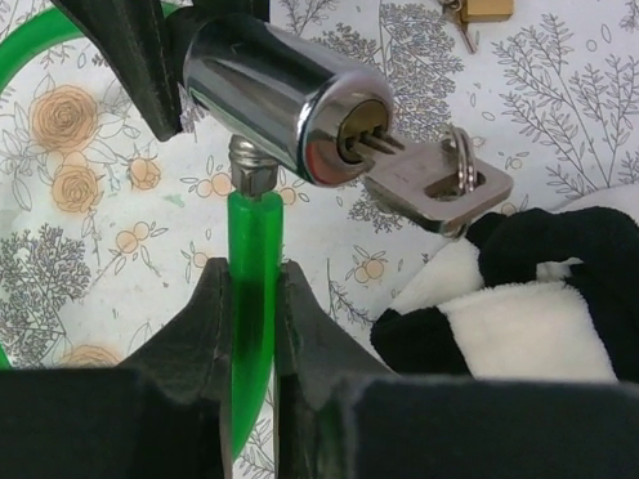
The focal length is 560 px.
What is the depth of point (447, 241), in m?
0.30
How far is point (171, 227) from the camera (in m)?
0.31
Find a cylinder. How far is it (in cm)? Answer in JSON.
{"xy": [276, 84], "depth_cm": 9.3}
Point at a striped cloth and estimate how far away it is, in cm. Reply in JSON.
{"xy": [631, 286], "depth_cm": 23.2}
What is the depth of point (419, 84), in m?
0.31
